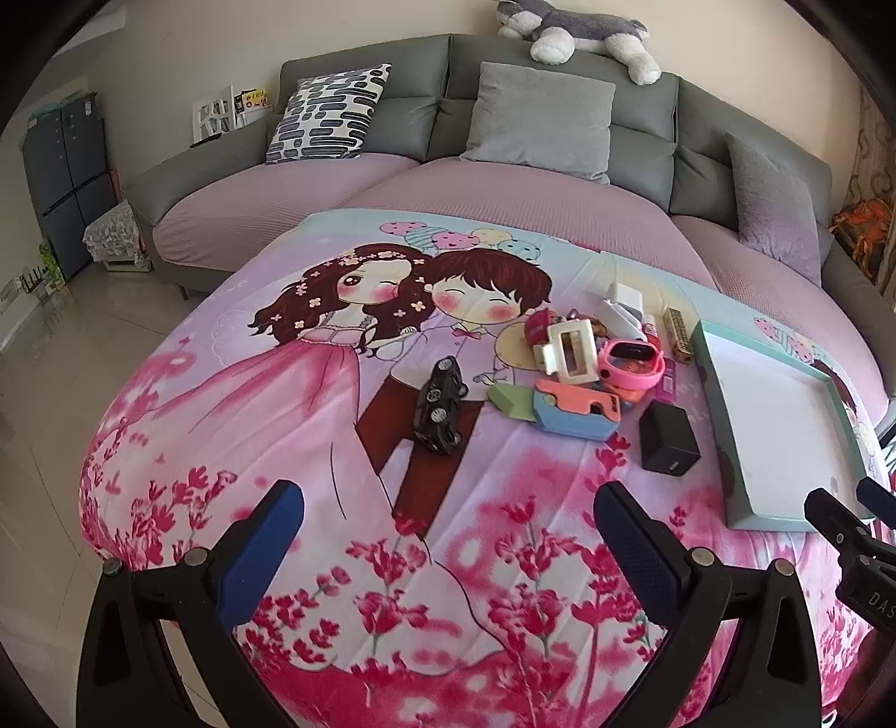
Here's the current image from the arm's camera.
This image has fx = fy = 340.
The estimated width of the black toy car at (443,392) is 2.9cm.
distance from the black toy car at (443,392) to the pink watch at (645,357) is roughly 18.4cm
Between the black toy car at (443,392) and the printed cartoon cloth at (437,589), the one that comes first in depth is the printed cartoon cloth.
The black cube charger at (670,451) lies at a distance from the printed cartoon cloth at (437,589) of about 18.5cm.
